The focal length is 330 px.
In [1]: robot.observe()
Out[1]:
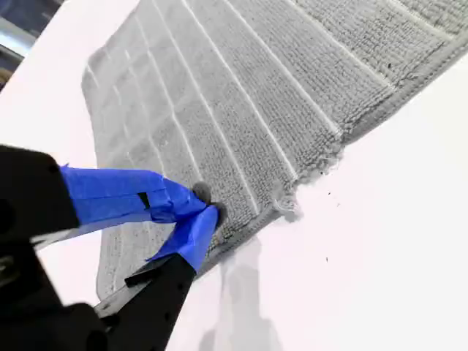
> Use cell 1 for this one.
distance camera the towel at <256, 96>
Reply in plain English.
About 17.4 cm from the camera.
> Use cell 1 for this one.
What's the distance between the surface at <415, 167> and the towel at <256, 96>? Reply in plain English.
Around 8.9 cm.
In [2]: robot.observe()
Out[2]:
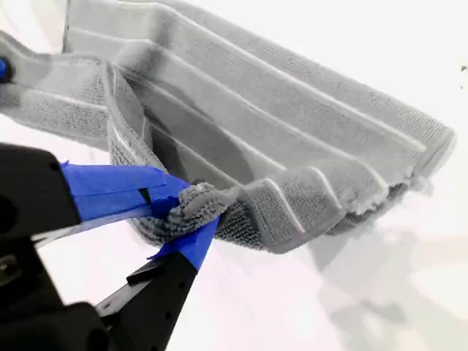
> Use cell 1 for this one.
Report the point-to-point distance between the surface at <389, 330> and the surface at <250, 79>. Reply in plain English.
13.3 cm
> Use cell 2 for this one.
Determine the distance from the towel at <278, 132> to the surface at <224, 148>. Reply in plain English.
Roughly 3.8 cm.
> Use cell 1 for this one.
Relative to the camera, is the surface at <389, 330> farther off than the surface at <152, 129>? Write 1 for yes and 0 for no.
0
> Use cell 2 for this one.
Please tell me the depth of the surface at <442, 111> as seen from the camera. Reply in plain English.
Depth: 16.6 cm.
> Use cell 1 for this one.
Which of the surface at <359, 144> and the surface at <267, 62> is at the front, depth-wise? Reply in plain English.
Looks like the surface at <359, 144>.
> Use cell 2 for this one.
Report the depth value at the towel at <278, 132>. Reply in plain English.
Its depth is about 20.3 cm.
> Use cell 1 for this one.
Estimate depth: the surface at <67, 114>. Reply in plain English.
Roughly 35.7 cm.
